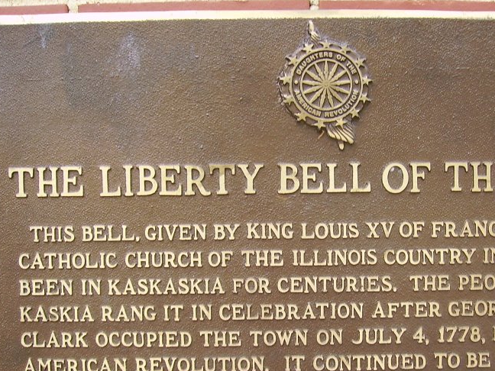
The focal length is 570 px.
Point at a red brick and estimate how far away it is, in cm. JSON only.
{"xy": [201, 4], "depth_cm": 49.1}
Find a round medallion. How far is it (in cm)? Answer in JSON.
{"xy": [326, 86], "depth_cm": 47.7}
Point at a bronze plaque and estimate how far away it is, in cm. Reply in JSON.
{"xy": [317, 259], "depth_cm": 48.4}
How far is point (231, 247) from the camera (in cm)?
48.4
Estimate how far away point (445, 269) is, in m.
0.49
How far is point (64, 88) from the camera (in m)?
0.48
